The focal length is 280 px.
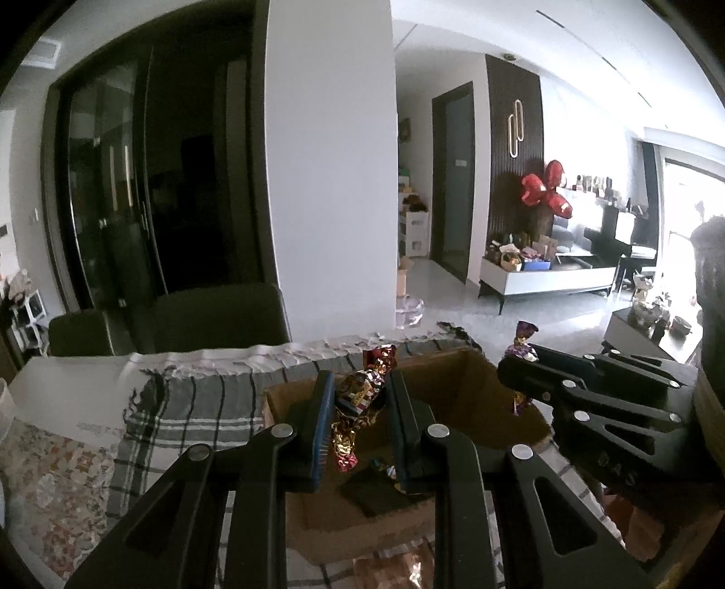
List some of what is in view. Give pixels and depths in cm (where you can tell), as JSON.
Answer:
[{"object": "table", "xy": [68, 385]}, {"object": "red-and-gold wrapped candy", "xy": [358, 398], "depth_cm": 11.7}, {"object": "open cardboard box", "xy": [494, 389], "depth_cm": 26.2}, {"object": "checked cloth", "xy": [190, 407], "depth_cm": 39.6}, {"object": "foil wrapper", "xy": [398, 566]}]

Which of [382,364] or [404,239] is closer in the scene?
[382,364]

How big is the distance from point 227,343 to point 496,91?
2.609 m

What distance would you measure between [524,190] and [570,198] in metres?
0.694

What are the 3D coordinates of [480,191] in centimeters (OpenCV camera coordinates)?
(108.5, -104.5, 217.3)

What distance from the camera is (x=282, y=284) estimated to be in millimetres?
1297

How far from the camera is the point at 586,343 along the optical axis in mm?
1698

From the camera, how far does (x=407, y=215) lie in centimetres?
327.5

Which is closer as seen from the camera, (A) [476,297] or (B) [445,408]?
(B) [445,408]

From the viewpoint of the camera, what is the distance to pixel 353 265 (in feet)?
4.363

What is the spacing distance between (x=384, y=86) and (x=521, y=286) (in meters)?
1.800

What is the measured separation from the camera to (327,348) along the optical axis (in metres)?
0.567

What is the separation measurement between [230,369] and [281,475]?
492 mm

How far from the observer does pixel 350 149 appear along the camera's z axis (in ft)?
3.556

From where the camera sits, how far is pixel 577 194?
6.749ft

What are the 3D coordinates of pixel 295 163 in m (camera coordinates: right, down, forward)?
(-0.276, -0.624, 1.065)

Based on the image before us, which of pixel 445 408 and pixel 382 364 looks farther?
pixel 445 408

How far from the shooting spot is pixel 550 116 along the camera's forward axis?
171.7 cm
